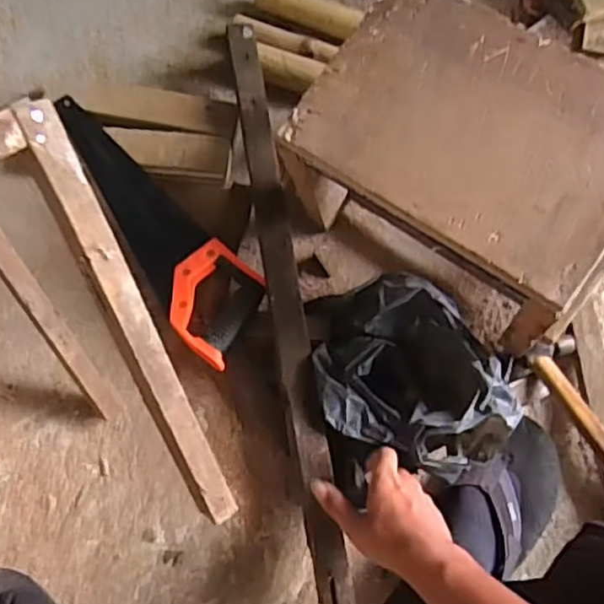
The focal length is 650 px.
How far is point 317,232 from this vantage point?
0.846 meters

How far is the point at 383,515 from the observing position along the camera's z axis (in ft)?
1.813

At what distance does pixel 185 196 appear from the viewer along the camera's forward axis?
0.831 metres

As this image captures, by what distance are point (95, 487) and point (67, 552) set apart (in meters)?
0.072

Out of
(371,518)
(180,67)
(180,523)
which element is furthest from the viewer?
(180,67)

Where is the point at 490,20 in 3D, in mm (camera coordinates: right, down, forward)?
(186, -277, 654)

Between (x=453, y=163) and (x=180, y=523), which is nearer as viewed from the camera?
(x=453, y=163)

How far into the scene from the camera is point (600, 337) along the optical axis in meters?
0.771

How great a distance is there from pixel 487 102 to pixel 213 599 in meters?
0.571

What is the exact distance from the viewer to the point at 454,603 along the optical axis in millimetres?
448

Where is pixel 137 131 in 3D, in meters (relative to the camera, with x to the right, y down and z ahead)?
(-0.219, -0.227, 0.873)

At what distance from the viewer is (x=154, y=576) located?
2.181 ft

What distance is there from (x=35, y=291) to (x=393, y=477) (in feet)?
1.310

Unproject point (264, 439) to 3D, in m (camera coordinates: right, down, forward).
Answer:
(-0.043, 0.155, 0.727)

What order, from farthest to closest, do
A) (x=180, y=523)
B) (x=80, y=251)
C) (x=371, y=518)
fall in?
(x=180, y=523), (x=371, y=518), (x=80, y=251)

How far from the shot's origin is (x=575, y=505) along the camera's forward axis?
74.8cm

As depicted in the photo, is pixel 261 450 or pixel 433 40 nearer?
pixel 433 40

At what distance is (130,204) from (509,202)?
17.95 inches

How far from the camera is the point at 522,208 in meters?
0.601

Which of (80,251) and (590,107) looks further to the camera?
(590,107)

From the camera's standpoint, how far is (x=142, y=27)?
3.276ft

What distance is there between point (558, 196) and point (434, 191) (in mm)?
111

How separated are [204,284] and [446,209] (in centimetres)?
31.0
